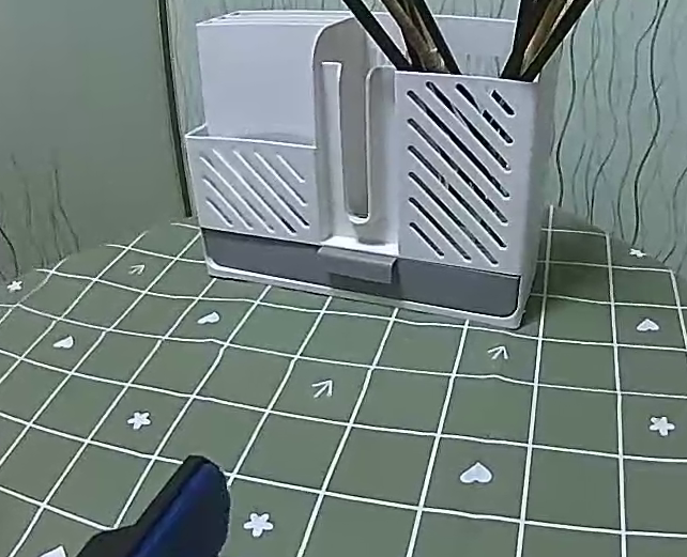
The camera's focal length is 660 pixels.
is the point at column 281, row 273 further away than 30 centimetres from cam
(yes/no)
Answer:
yes
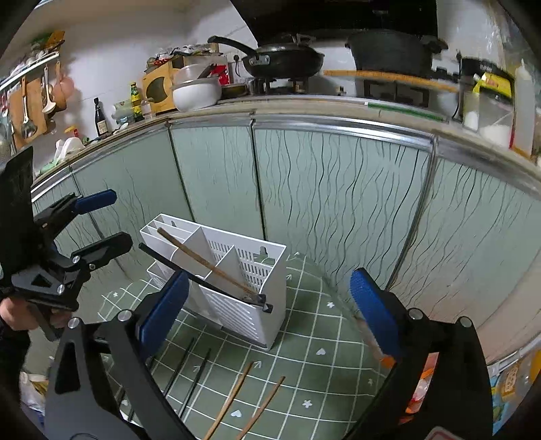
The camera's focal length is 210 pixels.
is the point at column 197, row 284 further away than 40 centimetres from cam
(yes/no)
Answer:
no
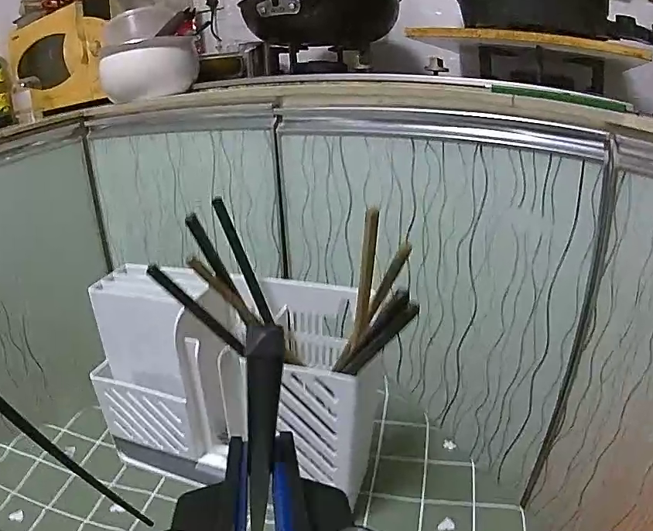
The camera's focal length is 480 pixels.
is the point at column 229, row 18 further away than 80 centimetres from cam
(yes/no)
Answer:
yes
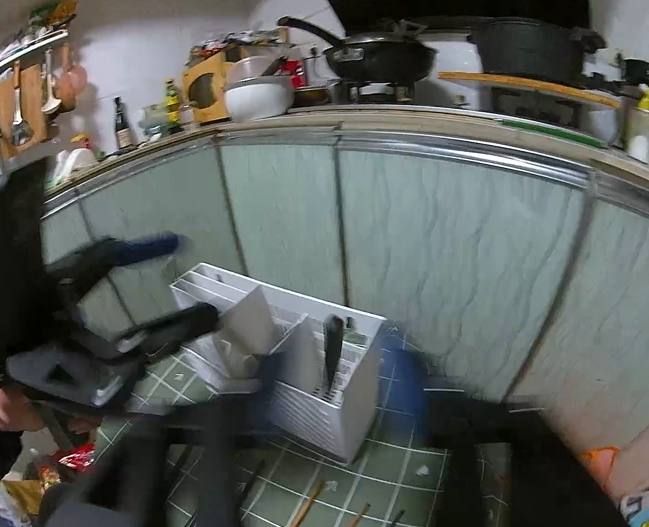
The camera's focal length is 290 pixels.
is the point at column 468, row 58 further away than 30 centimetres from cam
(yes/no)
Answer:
yes
